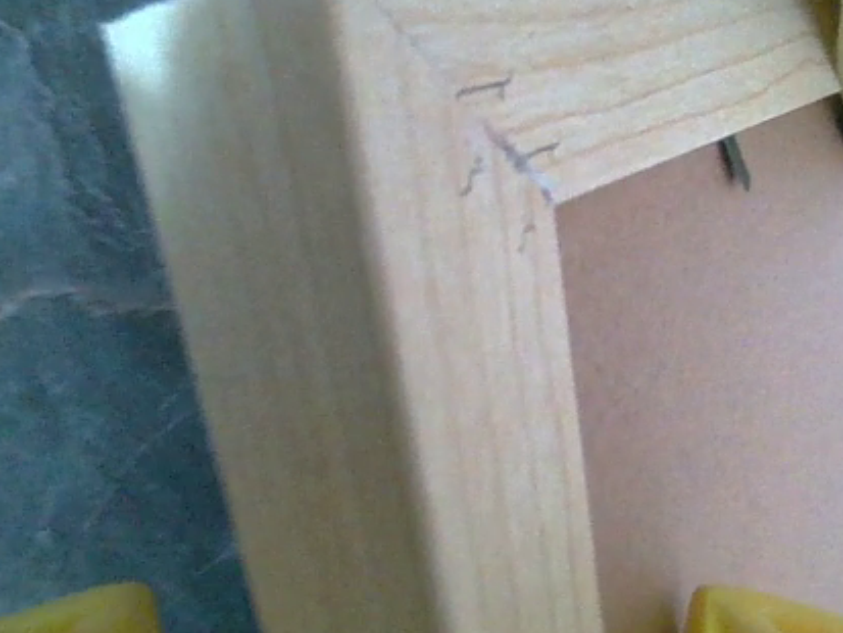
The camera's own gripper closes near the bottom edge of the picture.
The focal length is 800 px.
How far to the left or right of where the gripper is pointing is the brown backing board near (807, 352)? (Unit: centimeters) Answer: right by 5.8
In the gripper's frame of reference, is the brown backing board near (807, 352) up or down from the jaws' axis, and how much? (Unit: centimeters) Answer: up by 1.5
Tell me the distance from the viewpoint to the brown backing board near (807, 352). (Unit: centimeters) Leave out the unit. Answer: 12.2
